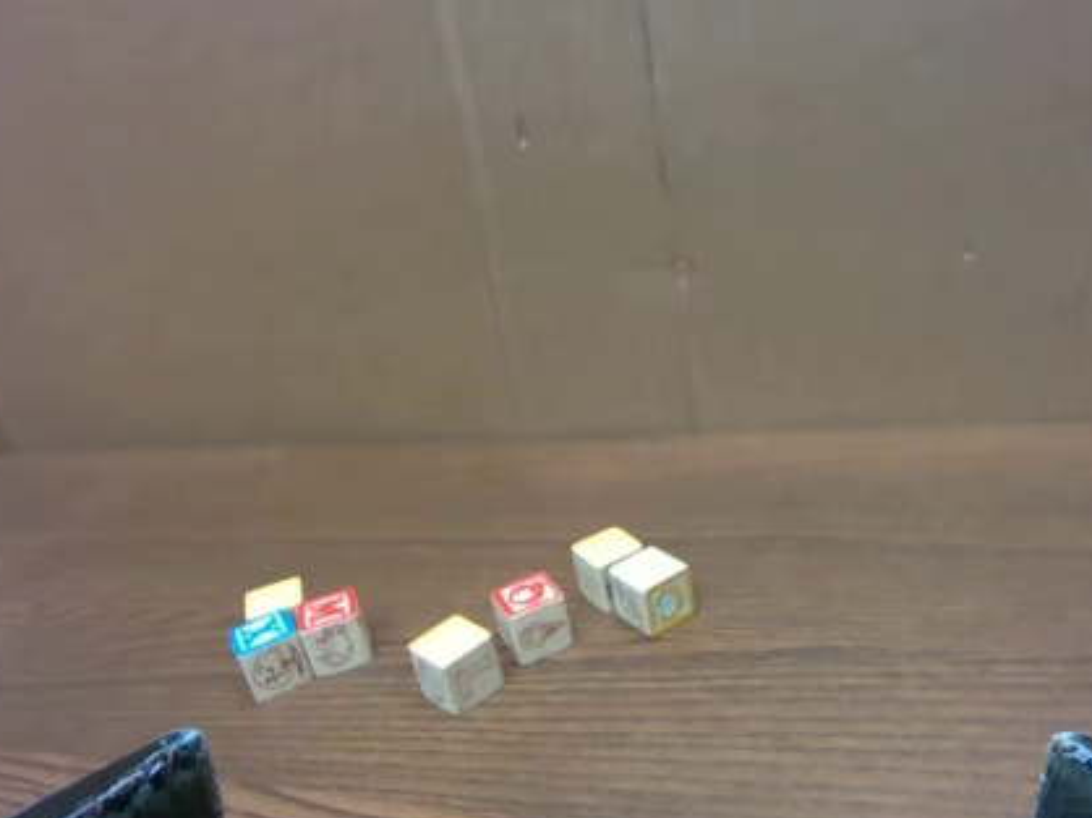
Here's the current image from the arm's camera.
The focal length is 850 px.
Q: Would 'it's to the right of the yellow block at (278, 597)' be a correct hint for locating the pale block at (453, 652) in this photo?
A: yes
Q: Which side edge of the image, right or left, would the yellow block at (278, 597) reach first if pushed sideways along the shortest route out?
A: left
